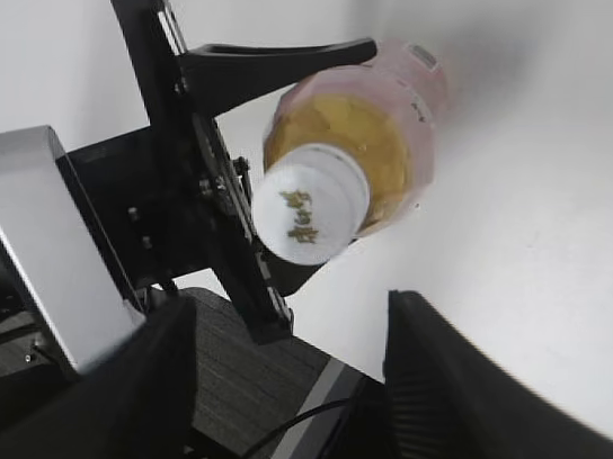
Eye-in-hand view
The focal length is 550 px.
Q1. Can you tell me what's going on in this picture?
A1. A black robotic gripper is holding a bottle-like container with a white cap and an amber-coloured upper part above a pale surface.

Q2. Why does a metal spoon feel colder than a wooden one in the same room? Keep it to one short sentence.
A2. Metal conducts heat away from your hand faster than wood does.

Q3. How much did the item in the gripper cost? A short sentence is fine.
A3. I can't tell its price from a photo.

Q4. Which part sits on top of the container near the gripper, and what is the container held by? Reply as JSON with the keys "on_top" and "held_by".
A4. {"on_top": "white cap", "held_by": "black gripper"}

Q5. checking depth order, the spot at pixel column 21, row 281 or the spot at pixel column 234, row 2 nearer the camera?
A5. the spot at pixel column 21, row 281

